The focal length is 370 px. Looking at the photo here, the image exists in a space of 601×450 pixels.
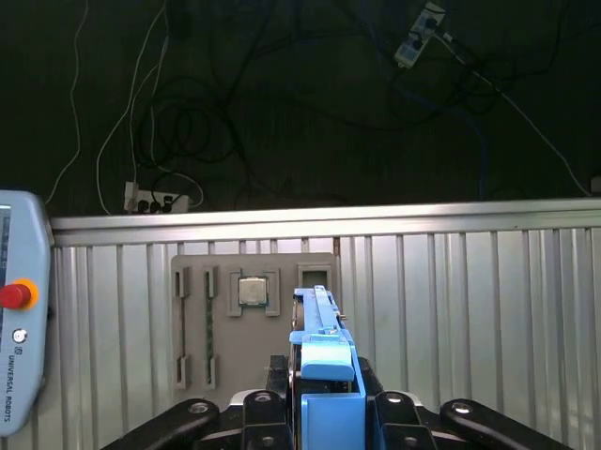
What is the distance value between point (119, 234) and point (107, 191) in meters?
0.981

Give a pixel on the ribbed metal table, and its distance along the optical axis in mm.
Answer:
(470, 281), 471 mm

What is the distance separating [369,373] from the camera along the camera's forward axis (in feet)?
0.432

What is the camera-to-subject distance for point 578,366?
1.535ft

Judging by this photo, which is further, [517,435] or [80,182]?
[80,182]

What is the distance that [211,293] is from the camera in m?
0.445

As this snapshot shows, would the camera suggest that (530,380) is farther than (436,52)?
No

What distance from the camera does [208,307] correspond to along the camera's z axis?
457 mm

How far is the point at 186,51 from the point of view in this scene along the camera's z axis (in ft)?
4.369

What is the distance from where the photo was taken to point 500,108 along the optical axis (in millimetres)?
1315

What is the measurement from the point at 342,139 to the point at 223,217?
36.69 inches

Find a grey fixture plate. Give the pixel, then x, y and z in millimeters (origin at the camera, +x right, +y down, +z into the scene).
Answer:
(192, 328), at (-134, 123, 463)

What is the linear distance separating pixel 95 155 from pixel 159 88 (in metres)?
0.335

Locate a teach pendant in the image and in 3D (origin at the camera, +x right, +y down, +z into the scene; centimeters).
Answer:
(19, 308), at (-33.8, 9.5, 44.1)

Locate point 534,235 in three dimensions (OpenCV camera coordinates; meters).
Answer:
(0.299, 0.007, 0.470)

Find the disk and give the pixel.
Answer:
(300,314)

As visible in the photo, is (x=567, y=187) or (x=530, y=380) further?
(x=567, y=187)

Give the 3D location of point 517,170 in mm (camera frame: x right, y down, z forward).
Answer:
(778, -215, 1318)

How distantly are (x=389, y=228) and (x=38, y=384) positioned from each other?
47.3 cm

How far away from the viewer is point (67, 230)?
481 millimetres

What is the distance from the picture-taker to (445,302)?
47.1 cm
